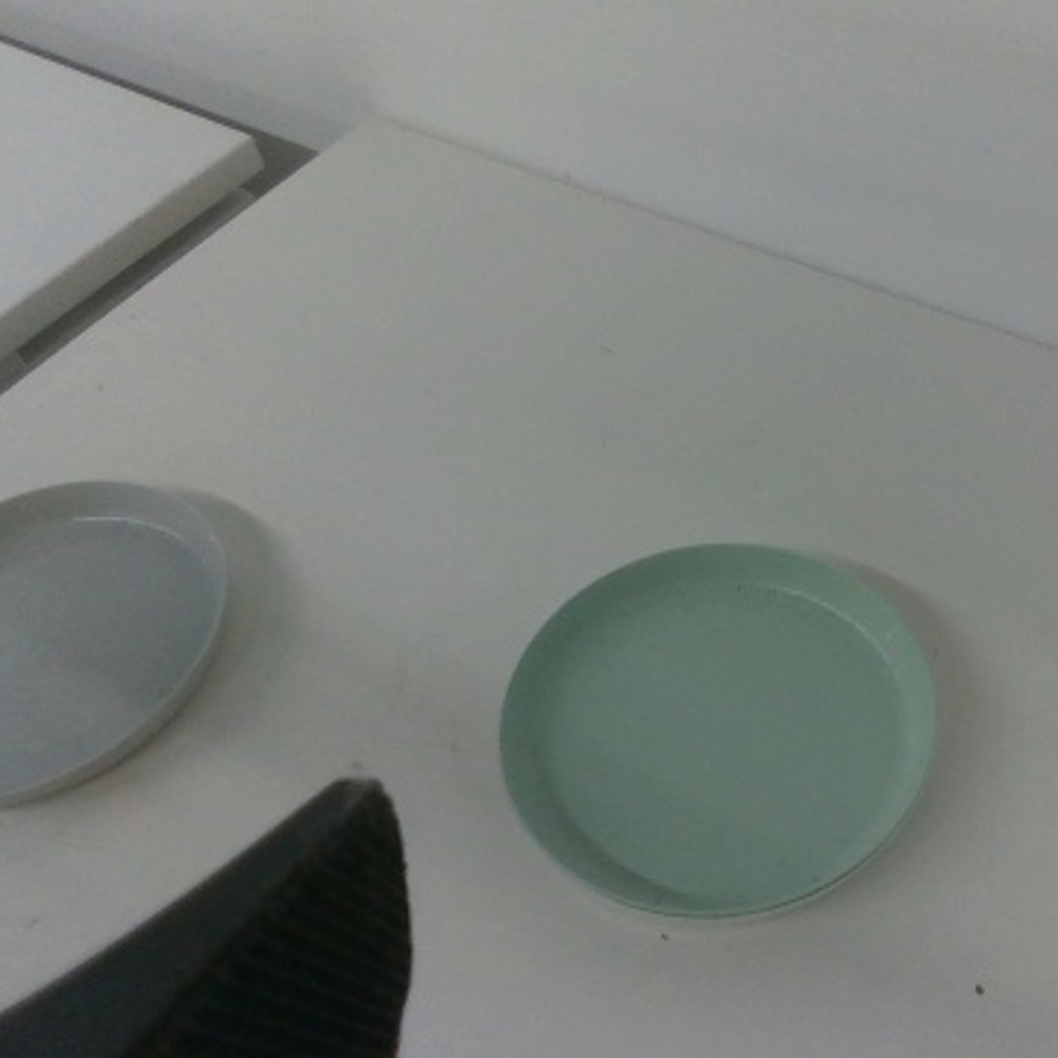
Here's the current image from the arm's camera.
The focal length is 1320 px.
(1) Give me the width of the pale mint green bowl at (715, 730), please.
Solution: Approximately 18.5 centimetres.
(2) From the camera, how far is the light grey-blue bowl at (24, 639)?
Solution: Around 64.4 centimetres.
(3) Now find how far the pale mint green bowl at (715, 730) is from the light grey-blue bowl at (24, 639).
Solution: ~34.2 centimetres
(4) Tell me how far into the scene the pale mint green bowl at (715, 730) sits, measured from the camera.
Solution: It's about 57.8 centimetres away.
